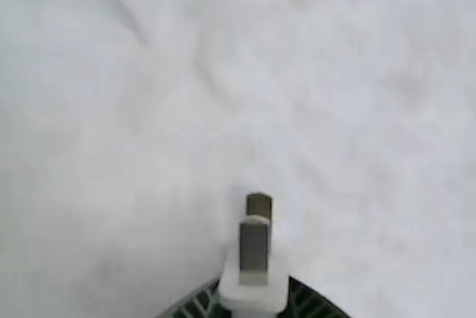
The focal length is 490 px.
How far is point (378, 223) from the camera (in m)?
0.12
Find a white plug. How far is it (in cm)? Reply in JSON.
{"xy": [253, 284], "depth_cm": 10.8}
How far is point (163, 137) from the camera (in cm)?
10.7
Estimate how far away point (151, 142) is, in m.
0.11
